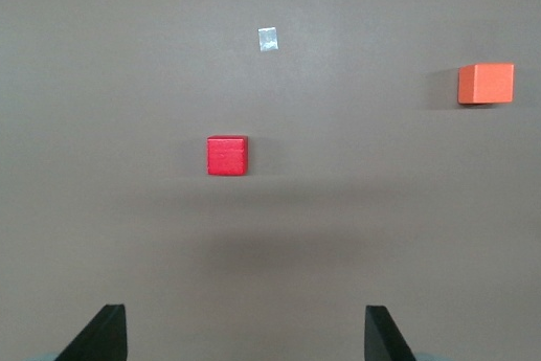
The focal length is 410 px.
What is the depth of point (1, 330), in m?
0.623
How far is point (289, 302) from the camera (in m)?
0.606
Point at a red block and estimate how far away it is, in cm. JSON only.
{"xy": [228, 151], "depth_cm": 52.8}
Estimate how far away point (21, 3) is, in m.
0.553
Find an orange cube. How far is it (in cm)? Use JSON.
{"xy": [486, 83], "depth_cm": 50.5}
